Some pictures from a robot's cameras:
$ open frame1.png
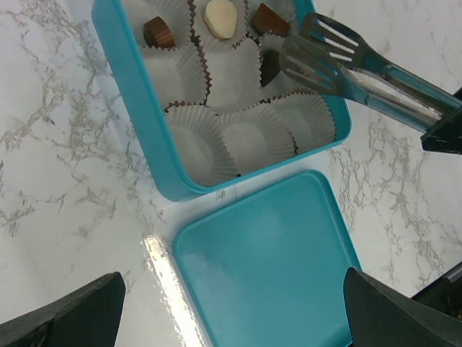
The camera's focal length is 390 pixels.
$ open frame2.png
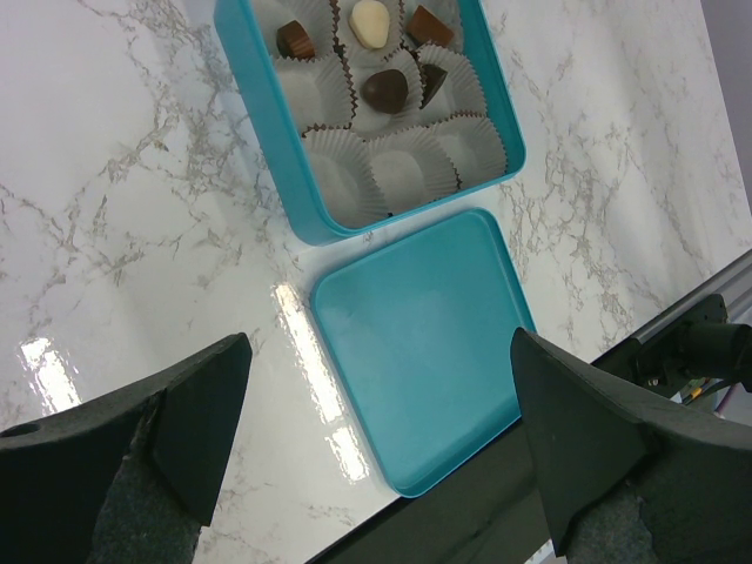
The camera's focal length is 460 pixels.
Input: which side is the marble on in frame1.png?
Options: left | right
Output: left
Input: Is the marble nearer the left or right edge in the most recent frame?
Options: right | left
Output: left
